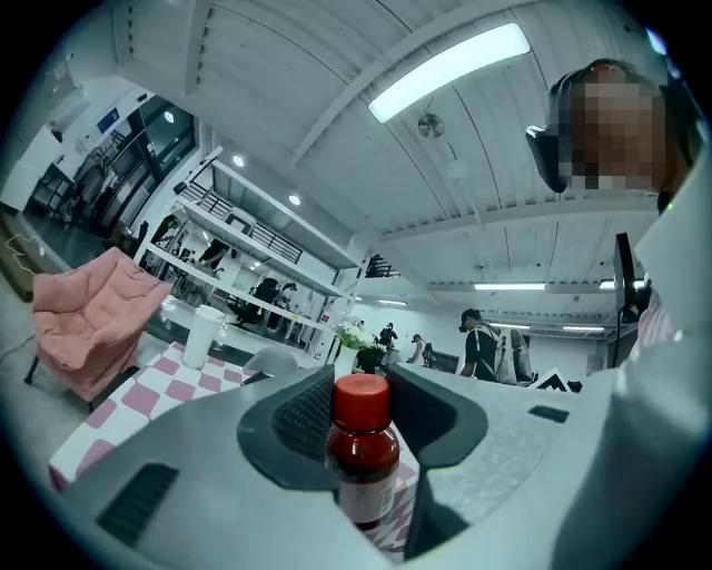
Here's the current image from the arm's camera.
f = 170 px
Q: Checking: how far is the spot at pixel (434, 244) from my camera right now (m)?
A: 2.76
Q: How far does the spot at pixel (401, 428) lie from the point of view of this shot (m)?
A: 0.08
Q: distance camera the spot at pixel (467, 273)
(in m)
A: 3.14
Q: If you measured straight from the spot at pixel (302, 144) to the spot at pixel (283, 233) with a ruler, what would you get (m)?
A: 1.08
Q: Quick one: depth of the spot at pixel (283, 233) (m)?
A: 1.91
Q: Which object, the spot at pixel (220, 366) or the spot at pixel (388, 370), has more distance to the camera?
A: spot at pixel (220, 366)
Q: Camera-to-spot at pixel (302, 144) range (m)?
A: 1.54
